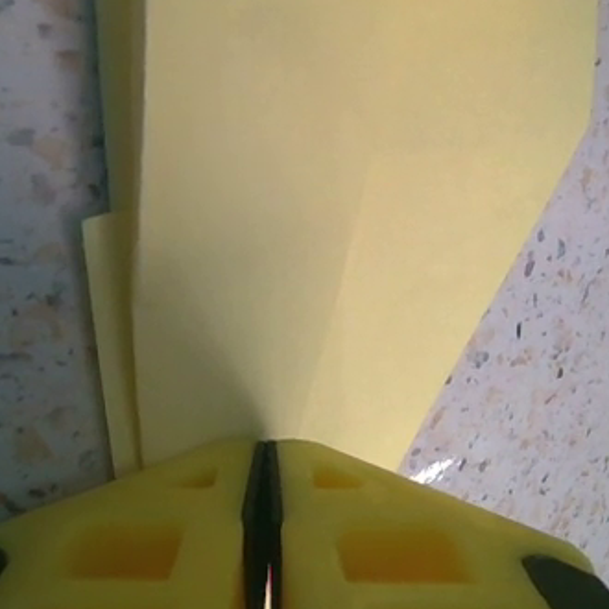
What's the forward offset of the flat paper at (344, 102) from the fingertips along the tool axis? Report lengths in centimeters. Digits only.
2.0
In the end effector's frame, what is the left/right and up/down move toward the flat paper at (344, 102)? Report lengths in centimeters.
1.0 right, then 4.4 up
